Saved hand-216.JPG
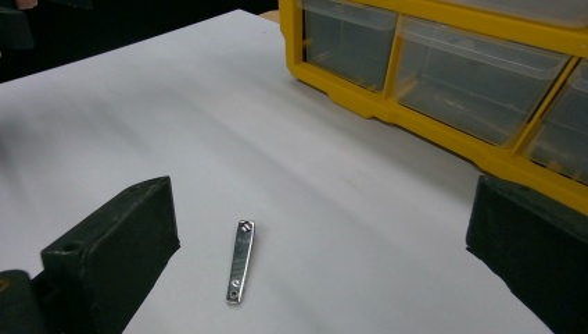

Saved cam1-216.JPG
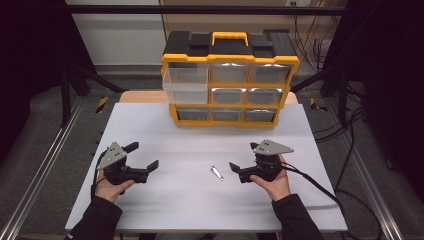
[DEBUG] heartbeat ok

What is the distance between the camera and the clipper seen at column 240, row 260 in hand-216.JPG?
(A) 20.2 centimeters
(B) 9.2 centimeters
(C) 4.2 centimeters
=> (A) 20.2 centimeters
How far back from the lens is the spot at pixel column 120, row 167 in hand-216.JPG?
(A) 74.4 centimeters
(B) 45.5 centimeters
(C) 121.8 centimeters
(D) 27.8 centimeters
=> (D) 27.8 centimeters
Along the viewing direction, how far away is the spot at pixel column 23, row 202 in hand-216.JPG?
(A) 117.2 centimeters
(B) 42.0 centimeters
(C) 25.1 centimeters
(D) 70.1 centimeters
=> (C) 25.1 centimeters
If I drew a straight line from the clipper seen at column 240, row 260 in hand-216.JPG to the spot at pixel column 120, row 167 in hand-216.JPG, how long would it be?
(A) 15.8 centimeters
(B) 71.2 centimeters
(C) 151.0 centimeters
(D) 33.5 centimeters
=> (A) 15.8 centimeters
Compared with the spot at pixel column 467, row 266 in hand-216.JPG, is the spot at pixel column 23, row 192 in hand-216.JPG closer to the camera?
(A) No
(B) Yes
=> (A) No
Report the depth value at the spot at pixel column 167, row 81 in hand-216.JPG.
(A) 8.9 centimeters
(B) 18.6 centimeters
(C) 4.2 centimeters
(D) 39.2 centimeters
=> (D) 39.2 centimeters
